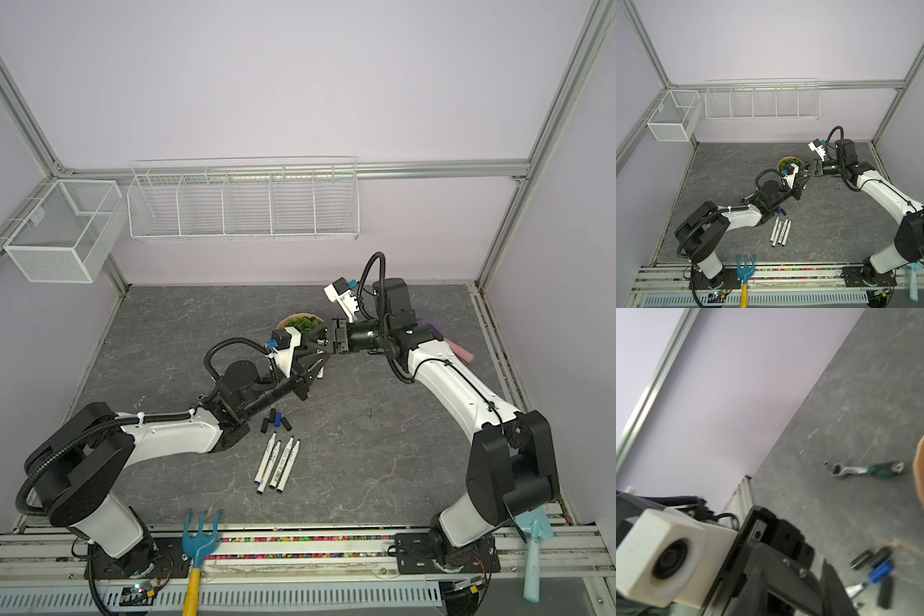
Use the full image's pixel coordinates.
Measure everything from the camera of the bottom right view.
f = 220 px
Along the gripper's pointing direction, would the blue cap at (x=880, y=571) lie beyond a 8 centimetres advance?
(a) Yes (b) No
Answer:
(a)
Is the blue cap at (x=880, y=571) left or right of the robot hand?
(a) right (b) left
Answer:
(a)
Robot, how far are your fingertips from the green-handled ratchet wrench at (x=866, y=469)?
(a) 55.1 centimetres (b) 90.4 centimetres (c) 33.5 centimetres
Answer:
(c)
